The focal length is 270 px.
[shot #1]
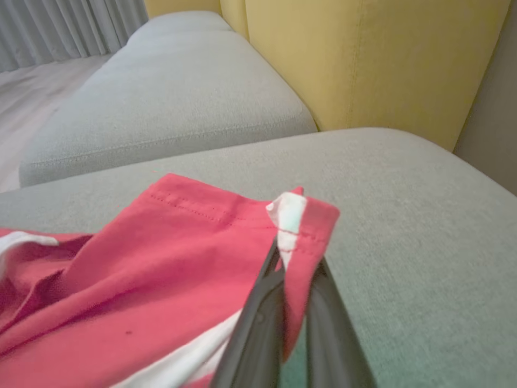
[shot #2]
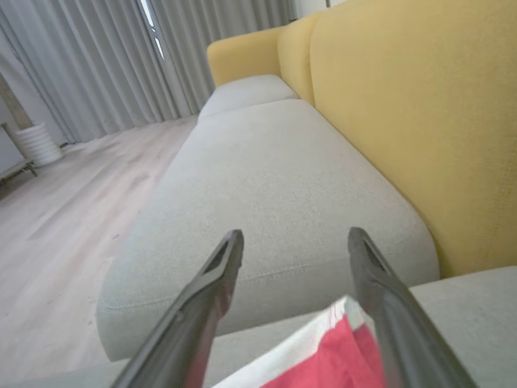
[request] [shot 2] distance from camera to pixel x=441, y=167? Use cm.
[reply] The z-distance from the camera to pixel x=441, y=167 is 36.6cm.
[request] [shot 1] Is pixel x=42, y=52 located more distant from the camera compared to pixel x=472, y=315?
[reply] Yes
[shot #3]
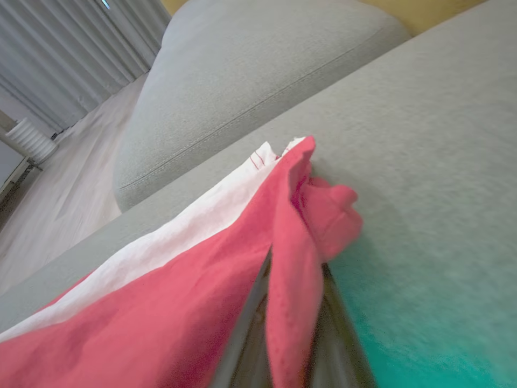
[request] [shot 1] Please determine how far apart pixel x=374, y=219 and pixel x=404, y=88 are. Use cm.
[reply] The segment joining pixel x=374, y=219 and pixel x=404, y=88 has a length of 34.2cm.
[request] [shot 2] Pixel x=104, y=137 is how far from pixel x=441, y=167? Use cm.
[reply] As the crow flies, pixel x=441, y=167 to pixel x=104, y=137 is 364.2cm.
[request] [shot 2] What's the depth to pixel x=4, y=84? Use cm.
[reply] The depth of pixel x=4, y=84 is 250.7cm.
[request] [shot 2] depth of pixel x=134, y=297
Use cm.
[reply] The camera is separated from pixel x=134, y=297 by 39.8cm.
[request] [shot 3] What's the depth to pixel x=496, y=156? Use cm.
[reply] Looking through the camera, pixel x=496, y=156 is about 11.7cm away.
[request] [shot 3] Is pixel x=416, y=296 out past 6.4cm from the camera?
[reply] Yes
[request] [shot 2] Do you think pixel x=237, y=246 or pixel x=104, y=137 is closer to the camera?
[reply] Looking at pixel x=237, y=246 and pixel x=104, y=137, what sits nearer the lens is pixel x=237, y=246.
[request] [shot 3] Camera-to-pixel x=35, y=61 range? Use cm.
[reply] The distance between the camera and pixel x=35, y=61 comes out to 297.2cm.
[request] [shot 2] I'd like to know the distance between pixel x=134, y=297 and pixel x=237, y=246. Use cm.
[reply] The distance from pixel x=134, y=297 to pixel x=237, y=246 is 36.7cm.
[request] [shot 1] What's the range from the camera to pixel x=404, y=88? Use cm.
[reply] The distance between the lens and pixel x=404, y=88 is 45.0cm.
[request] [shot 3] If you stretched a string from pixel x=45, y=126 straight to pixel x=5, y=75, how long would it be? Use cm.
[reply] The distance from pixel x=45, y=126 to pixel x=5, y=75 is 57.0cm.
